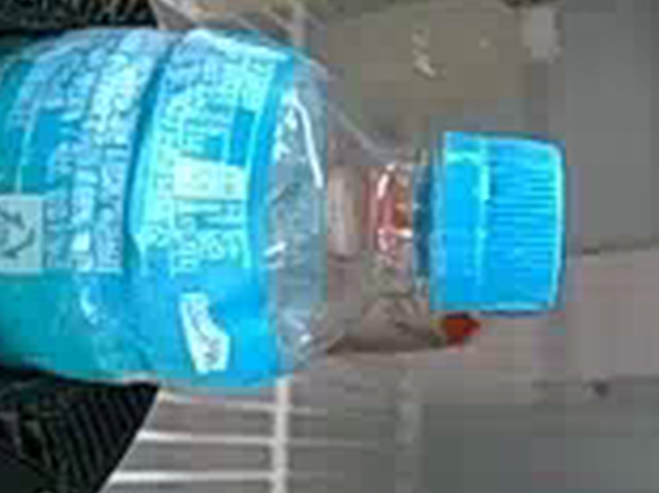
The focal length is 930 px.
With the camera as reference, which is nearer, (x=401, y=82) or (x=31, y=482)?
(x=31, y=482)

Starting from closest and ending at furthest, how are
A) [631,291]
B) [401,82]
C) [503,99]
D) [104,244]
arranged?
1. [104,244]
2. [401,82]
3. [631,291]
4. [503,99]

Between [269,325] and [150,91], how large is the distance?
42 millimetres

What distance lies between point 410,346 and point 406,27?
18.2cm

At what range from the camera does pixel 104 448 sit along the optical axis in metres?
0.169

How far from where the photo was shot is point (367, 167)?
0.160 meters

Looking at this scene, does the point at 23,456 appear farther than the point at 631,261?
No

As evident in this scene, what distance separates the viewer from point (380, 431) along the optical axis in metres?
0.630

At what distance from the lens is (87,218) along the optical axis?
146 mm

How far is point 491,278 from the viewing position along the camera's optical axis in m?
0.158

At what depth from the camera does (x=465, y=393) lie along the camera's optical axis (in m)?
0.640

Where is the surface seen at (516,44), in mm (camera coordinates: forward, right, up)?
(501, 105, 113)

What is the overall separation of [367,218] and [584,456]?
48.5 centimetres

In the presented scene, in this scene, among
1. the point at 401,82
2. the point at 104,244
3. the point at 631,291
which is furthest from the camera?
the point at 631,291

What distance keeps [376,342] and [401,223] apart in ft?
1.128

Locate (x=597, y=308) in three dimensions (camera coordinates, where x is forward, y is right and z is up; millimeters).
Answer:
(600, 179, -41)

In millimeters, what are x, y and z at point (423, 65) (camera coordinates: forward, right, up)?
(517, 54, 102)

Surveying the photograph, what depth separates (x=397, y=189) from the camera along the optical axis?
0.162 meters

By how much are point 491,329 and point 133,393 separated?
0.479m

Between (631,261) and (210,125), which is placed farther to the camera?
(631,261)

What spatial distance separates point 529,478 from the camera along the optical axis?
608 millimetres

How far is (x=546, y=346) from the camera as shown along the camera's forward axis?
614 millimetres

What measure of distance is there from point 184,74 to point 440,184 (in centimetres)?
4.6
